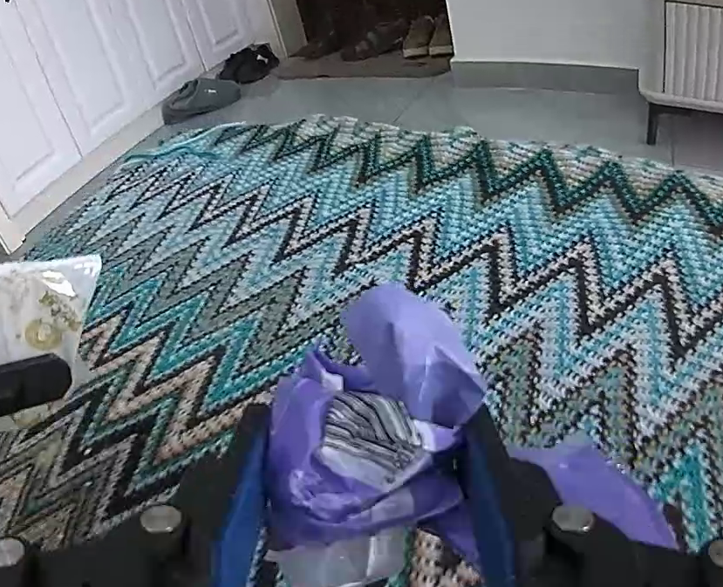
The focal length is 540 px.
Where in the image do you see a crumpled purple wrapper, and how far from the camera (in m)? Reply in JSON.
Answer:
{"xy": [376, 432], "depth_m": 0.105}

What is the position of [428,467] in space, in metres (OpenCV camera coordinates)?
(0.013, 0.034, 0.101)

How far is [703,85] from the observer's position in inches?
38.05

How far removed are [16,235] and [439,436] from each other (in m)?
1.86

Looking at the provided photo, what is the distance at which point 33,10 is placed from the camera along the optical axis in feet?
4.39

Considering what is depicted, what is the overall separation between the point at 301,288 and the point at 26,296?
0.15m

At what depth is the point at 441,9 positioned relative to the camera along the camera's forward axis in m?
1.99

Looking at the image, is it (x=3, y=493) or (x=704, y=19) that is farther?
(x=704, y=19)

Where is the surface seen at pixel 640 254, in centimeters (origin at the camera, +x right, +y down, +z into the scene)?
(13.9, -1.9, 24.1)

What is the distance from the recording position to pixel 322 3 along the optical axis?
225.4 cm

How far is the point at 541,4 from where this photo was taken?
1285 millimetres

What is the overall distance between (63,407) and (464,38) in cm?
157.3

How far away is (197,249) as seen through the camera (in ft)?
1.09

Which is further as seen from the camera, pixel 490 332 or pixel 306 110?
pixel 306 110

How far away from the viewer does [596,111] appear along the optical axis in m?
1.28

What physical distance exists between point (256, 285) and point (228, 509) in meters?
0.22

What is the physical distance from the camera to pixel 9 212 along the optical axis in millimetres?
1480

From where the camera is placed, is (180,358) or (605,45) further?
(605,45)
